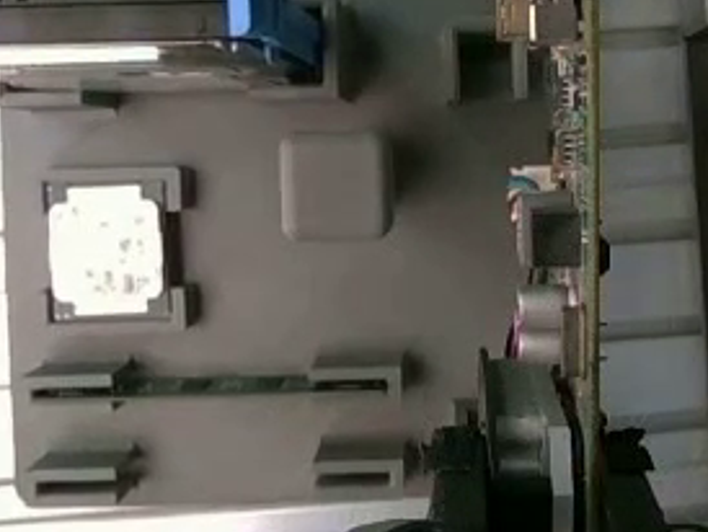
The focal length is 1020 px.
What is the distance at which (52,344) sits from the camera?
1.407ft

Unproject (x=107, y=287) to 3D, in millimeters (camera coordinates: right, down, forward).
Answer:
(-94, 7, 413)

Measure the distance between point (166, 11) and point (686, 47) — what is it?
21.4 cm

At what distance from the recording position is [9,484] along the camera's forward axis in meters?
0.453

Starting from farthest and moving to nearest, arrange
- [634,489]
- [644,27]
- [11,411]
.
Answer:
[11,411] > [644,27] > [634,489]

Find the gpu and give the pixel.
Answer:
(572, 176)

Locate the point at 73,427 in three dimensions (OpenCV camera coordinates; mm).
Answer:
(-111, 64, 435)

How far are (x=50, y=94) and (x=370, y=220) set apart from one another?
164 millimetres

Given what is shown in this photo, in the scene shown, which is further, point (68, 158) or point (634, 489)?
point (68, 158)

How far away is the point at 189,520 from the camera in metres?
0.446

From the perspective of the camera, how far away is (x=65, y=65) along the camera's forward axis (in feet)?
0.915

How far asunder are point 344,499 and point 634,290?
14.4cm

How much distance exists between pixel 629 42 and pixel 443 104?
0.264 feet

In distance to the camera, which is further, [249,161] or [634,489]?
[249,161]

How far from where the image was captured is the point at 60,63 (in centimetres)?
27.2

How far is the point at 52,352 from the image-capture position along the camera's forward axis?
0.429 metres

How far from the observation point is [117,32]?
26.5 cm

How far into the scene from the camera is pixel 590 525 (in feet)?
0.437
